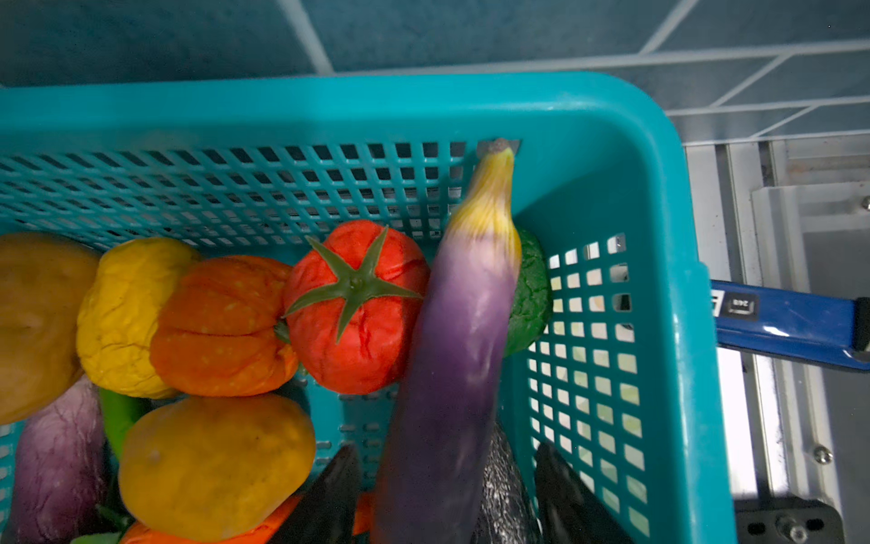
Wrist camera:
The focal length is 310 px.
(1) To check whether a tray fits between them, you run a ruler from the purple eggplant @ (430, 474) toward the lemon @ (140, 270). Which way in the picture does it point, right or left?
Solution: left
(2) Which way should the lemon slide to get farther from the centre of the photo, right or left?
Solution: left
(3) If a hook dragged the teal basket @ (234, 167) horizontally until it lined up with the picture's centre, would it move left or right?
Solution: right
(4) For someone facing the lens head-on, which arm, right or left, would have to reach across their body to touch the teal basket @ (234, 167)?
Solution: left
